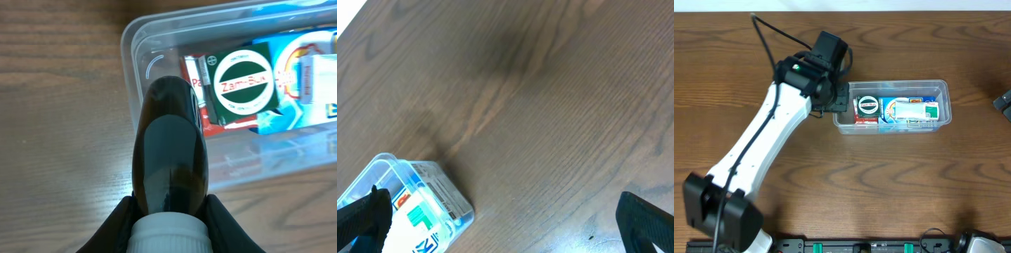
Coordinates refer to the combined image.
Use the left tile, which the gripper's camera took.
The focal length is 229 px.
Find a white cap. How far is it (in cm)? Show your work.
Pixel: (168, 235)
Edges: (131, 232), (207, 232)
Apparent span = 207 − 131 = 76 px
Physical span ≈ 2.5 cm
Distance from the camera = focal length × physical span / apparent span = 229 × 2.5 / 76 = 7.5 cm
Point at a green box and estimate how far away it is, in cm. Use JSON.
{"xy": [244, 78], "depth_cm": 20.6}
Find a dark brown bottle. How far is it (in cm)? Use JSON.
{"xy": [169, 150], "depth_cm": 9.2}
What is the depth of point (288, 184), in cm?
30.2
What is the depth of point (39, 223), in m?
0.267
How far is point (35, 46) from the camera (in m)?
0.237
